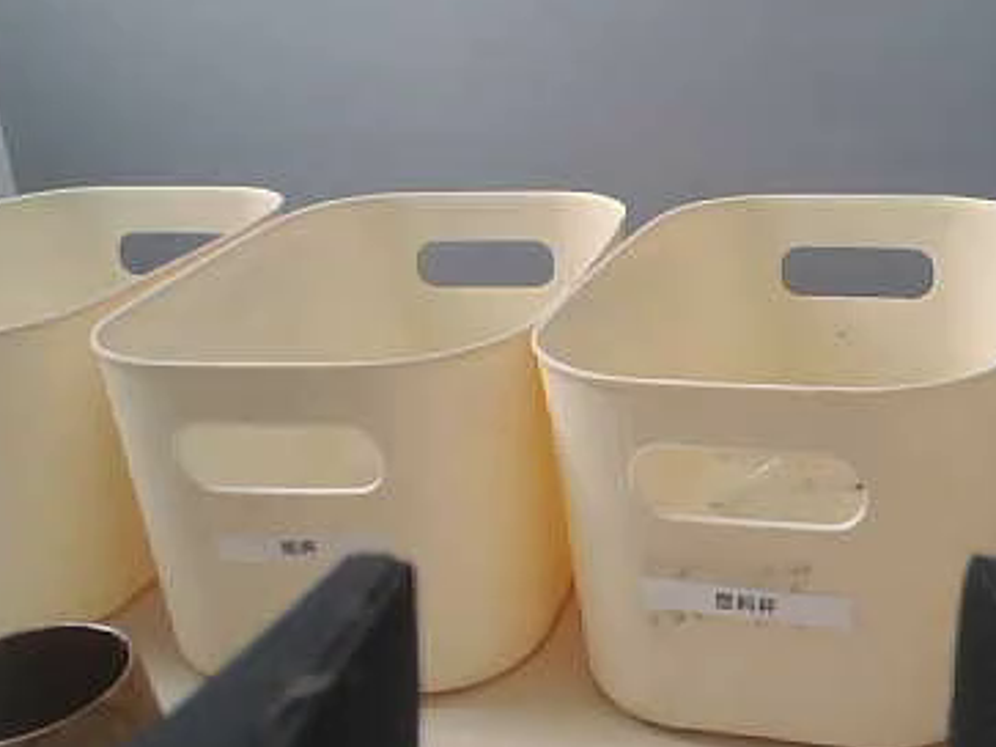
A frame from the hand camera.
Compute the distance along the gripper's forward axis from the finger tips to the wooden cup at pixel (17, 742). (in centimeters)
21.7 cm.
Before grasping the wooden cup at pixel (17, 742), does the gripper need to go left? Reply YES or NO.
YES
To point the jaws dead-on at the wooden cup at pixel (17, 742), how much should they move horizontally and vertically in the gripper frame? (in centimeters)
Left: 18.9 cm, down: 18.2 cm.
